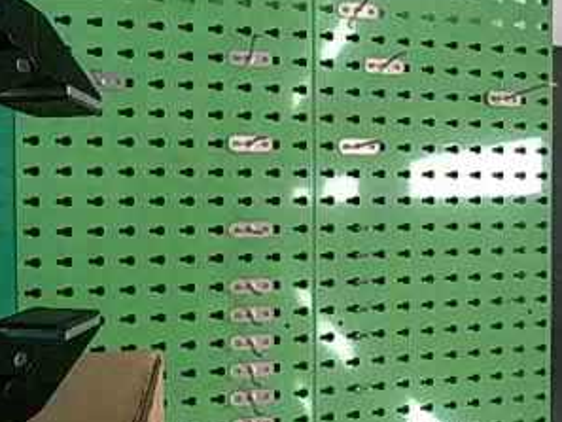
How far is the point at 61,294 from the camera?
29.44 inches

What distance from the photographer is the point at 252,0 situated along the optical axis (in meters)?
0.794

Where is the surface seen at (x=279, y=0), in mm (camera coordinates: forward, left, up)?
(803, 4, 414)

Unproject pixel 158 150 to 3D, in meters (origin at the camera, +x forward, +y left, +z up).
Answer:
(0.769, 0.233, 0.114)

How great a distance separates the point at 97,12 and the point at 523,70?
888 millimetres

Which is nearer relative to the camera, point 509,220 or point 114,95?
point 114,95

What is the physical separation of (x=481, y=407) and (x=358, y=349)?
320mm

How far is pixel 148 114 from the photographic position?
30.10 inches

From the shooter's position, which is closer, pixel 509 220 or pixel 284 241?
pixel 284 241

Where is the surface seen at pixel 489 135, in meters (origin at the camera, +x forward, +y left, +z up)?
(0.887, -0.450, 0.164)

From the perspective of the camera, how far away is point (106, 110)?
0.753 metres

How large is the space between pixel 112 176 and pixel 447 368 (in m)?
0.794

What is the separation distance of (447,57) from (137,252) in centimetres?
75.0

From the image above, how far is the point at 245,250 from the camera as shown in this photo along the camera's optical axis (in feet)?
2.627

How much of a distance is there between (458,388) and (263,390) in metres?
0.427

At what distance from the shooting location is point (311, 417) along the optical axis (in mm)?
832

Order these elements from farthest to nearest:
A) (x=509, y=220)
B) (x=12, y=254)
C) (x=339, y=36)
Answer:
(x=509, y=220), (x=339, y=36), (x=12, y=254)

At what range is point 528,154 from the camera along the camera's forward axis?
905mm

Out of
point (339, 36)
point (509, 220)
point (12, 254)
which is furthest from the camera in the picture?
point (509, 220)

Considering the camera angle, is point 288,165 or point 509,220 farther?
point 509,220

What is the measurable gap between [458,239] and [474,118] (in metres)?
0.262

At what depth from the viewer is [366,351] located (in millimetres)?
848

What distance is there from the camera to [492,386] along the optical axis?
0.899 m
